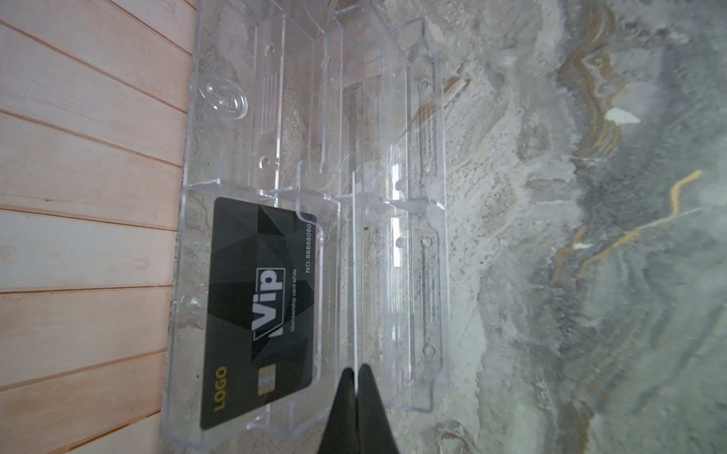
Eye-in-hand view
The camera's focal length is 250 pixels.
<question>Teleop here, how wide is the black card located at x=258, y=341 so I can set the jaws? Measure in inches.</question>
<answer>About 2.2 inches across.</answer>
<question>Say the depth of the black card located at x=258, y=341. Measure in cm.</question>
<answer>It's 12.0 centimetres away.</answer>
